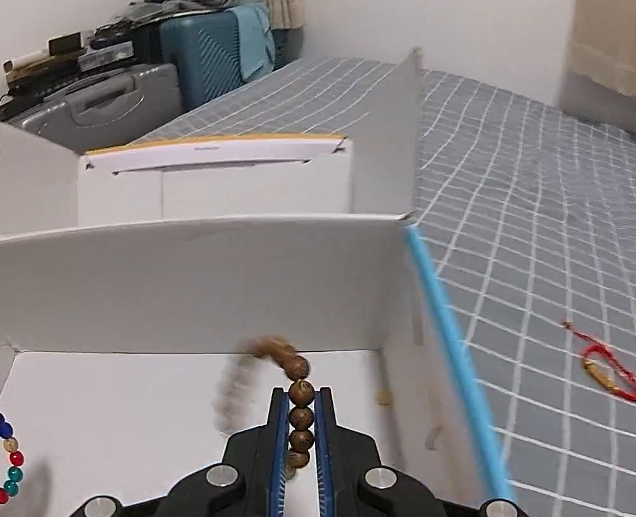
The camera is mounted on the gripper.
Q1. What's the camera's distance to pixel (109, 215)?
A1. 41.9 cm or so.

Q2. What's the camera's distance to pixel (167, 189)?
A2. 42.6 cm or so.

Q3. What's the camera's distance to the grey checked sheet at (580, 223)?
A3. 51.4 cm or so.

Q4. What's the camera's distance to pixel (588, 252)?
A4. 44.7 cm or so.

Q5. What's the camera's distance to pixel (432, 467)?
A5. 16.3 cm or so.

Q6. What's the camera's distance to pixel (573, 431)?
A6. 22.8 cm or so.

